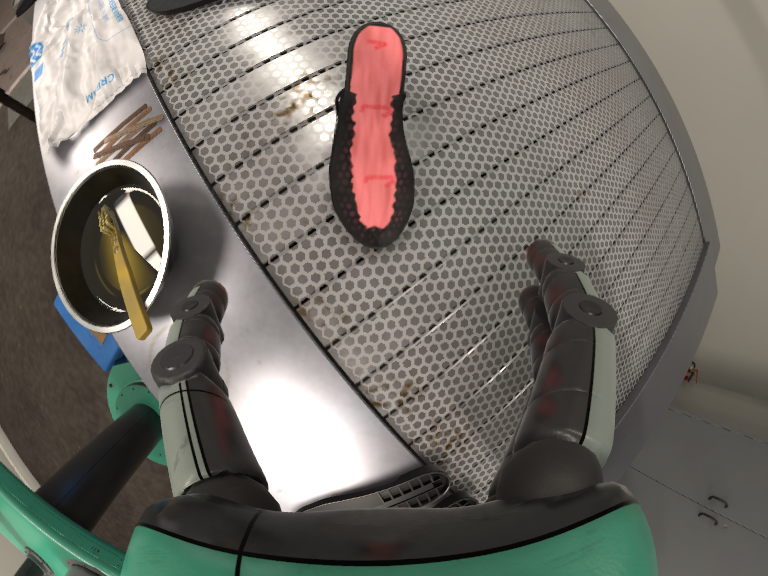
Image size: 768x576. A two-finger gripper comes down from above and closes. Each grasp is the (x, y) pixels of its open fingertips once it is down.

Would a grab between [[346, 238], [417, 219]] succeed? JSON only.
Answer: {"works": false, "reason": "slips"}

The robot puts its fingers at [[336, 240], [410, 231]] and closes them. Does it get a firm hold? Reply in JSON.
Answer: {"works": false, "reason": "slips"}

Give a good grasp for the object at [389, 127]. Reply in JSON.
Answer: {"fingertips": [[325, 129], [407, 113]]}

